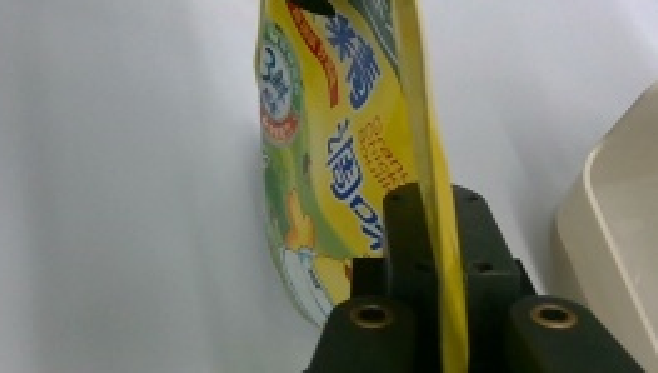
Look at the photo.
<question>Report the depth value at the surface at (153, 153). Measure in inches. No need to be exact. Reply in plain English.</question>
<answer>In this image, the depth of the surface at (153, 153) is roughly 11in.</answer>
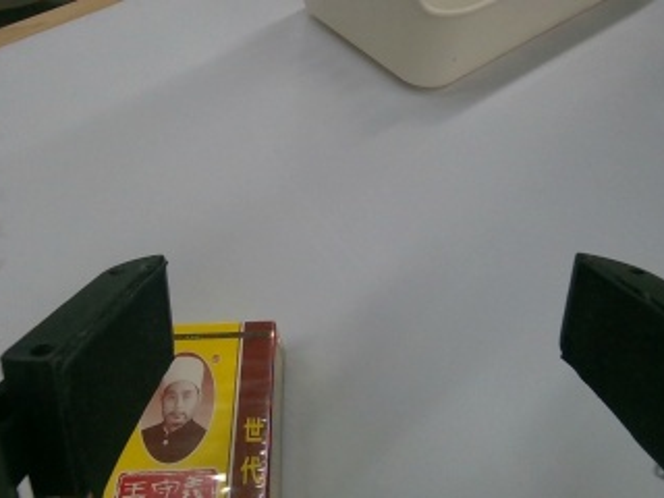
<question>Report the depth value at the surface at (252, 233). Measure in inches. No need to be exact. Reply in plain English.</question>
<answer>In this image, the depth of the surface at (252, 233) is roughly 8in.</answer>
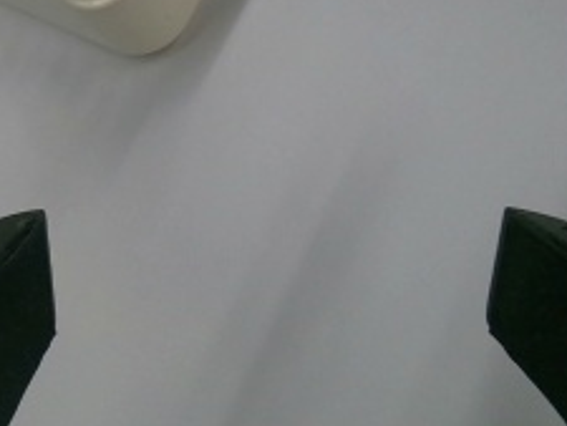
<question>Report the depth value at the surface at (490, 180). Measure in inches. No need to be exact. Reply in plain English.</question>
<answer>In this image, the depth of the surface at (490, 180) is roughly 7in.</answer>
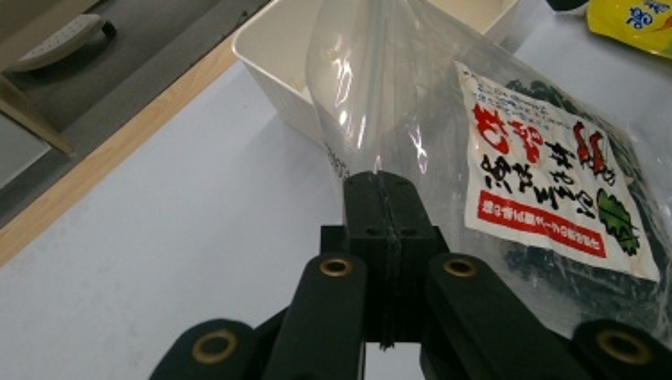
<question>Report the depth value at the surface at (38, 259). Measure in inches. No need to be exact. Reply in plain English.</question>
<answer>In this image, the depth of the surface at (38, 259) is roughly 14in.</answer>
